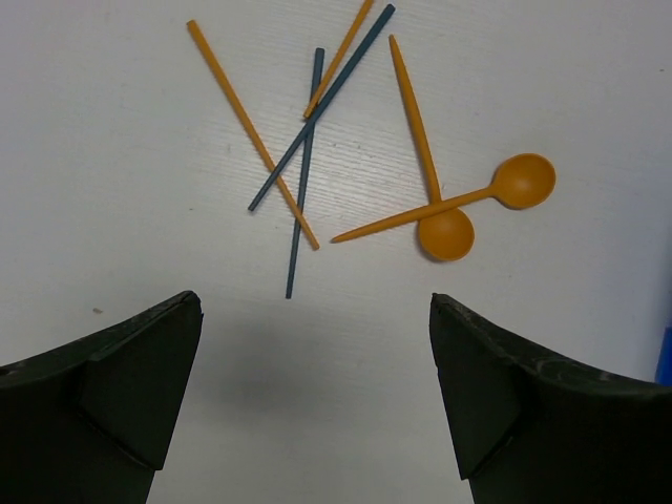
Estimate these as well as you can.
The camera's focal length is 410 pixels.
Measured sideways from the fingers, the position of the spoon seen at (523, 183) is 0.155 m to the right.
To center on the dark blue stick seen at (383, 18), the arm must translate right.
Measured from the fingertips, the orange stick seen at (192, 25) is 0.251 m away.
